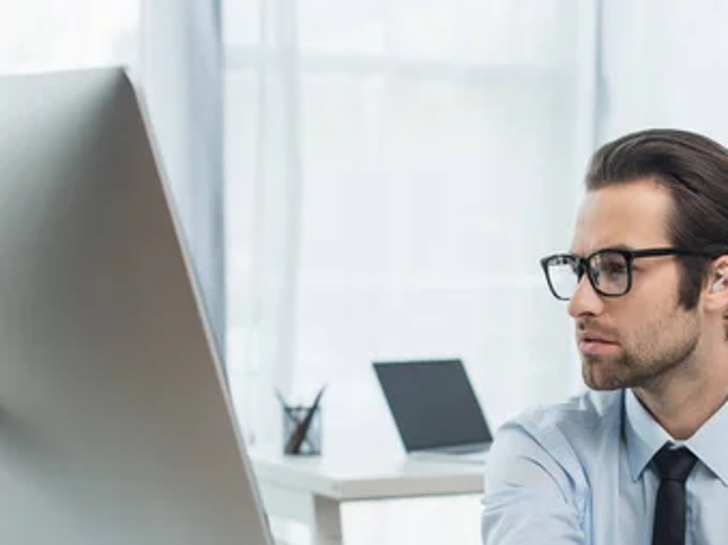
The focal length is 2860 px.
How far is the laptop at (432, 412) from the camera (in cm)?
516.2
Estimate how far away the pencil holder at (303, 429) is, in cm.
507.1
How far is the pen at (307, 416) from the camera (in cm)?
505.2
